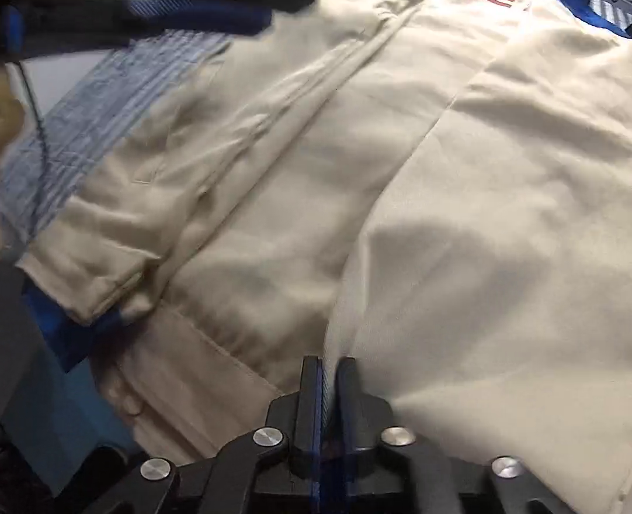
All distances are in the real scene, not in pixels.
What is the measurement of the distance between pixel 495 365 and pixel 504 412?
0.021 m

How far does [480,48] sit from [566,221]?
19.9 cm

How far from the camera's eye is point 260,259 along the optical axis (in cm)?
21.0

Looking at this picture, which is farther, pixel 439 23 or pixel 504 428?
pixel 439 23

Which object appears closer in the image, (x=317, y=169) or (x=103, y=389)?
(x=103, y=389)

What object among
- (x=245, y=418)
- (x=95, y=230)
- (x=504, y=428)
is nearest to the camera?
(x=504, y=428)

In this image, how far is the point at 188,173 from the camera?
0.235m

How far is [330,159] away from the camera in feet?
0.784

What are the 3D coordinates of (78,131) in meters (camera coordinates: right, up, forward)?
(-0.295, 0.159, 0.364)

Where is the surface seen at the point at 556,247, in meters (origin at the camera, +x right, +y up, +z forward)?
(0.119, 0.005, 0.152)

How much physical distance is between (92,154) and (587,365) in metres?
0.445

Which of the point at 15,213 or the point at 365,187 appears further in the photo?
the point at 15,213

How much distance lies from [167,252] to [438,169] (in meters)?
0.164

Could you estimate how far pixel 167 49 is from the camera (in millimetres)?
409

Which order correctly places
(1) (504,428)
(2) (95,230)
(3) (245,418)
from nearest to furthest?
(1) (504,428), (3) (245,418), (2) (95,230)

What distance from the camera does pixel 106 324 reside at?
0.182m

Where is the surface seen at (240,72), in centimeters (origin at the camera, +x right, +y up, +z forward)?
(-6.5, 16.1, 28.4)

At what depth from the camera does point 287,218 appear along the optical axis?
22.3cm

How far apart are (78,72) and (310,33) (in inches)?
16.39

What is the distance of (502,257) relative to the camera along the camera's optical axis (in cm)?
15.1

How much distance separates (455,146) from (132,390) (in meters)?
0.231

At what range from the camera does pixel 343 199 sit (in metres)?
0.222

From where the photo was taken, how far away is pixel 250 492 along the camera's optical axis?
0.194ft
